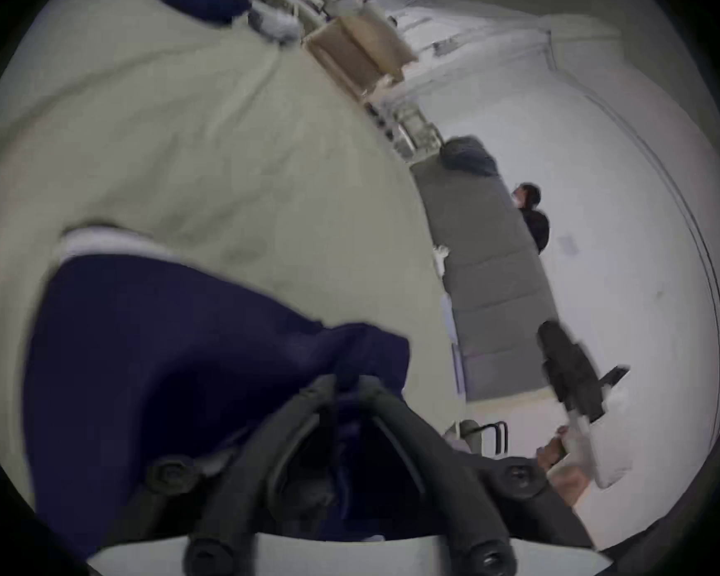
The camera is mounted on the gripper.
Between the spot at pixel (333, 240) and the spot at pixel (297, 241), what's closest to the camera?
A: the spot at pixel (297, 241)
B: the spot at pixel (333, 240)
A

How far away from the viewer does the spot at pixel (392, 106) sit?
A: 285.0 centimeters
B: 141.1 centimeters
A

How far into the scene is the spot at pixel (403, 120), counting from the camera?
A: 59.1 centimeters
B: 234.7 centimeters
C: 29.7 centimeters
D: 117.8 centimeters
B

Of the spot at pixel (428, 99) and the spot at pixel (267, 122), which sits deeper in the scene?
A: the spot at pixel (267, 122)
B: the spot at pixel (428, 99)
B

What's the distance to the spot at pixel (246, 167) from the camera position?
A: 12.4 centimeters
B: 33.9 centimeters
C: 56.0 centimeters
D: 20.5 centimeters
D

